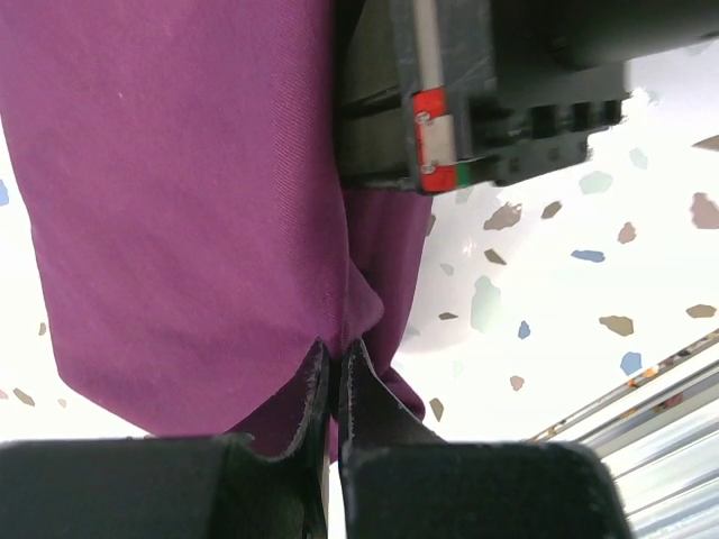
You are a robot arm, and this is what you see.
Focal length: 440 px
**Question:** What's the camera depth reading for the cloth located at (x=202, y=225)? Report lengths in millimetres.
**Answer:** 183

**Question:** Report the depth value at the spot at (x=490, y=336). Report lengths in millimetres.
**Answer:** 247

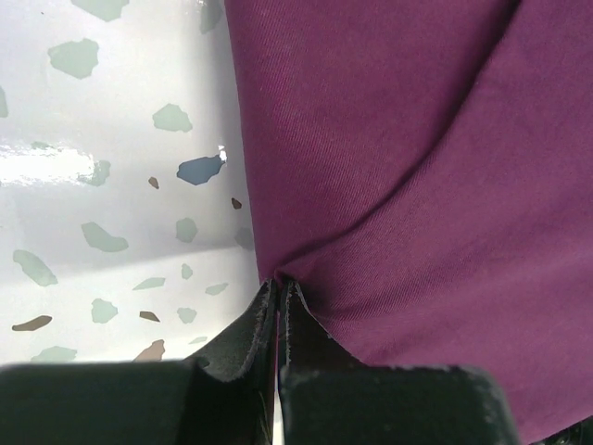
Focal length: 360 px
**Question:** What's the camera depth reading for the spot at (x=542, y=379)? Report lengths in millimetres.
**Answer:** 212

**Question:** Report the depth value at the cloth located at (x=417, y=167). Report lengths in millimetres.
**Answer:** 140

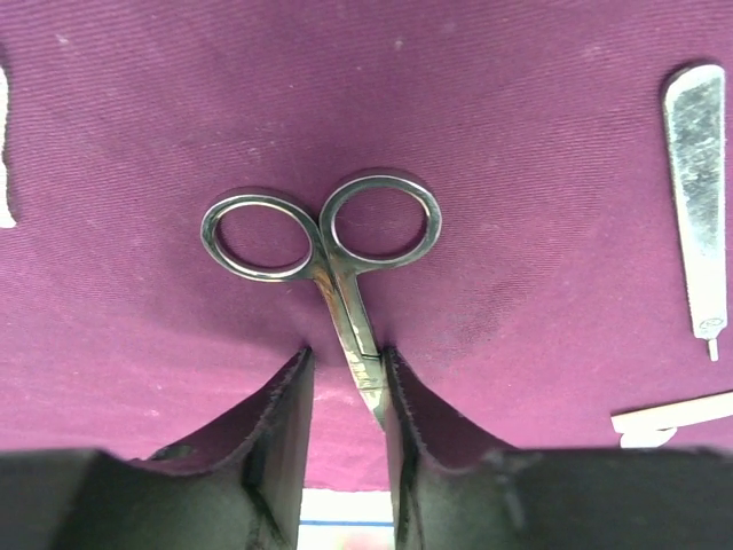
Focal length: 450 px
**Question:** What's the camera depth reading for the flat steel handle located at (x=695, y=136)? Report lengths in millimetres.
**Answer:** 80

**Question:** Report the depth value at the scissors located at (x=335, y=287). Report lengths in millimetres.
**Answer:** 112

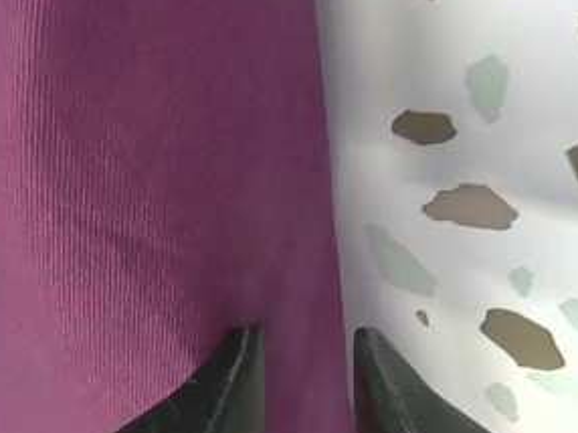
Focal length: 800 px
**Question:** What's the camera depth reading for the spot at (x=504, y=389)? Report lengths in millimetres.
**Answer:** 195

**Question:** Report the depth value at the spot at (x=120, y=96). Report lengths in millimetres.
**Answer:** 123

